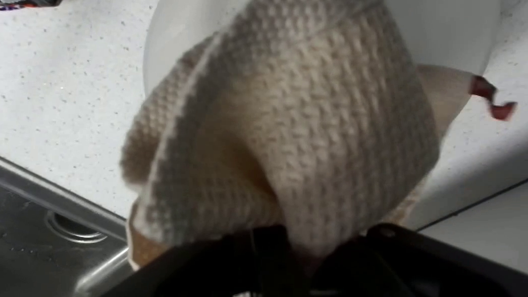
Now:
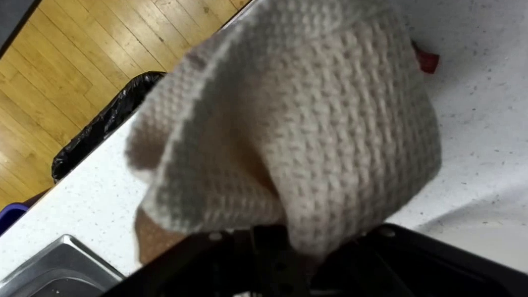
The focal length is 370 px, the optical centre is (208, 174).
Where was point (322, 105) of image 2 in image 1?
moved
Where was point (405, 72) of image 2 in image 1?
moved
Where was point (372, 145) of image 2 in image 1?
moved
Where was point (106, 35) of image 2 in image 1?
out of view
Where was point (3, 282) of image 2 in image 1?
out of view
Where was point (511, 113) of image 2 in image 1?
out of view
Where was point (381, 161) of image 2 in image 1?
moved
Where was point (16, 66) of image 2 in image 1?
out of view
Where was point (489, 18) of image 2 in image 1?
out of view
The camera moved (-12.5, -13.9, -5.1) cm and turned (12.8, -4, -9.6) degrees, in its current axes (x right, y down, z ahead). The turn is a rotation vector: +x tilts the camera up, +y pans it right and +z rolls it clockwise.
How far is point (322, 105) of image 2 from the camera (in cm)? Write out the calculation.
In image 1: it moved, so can't triangulate
Depth by eye ≈ 10.4 cm
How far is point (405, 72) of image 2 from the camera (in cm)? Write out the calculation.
In image 1: it moved, so can't triangulate
Depth by eye ≈ 10.4 cm
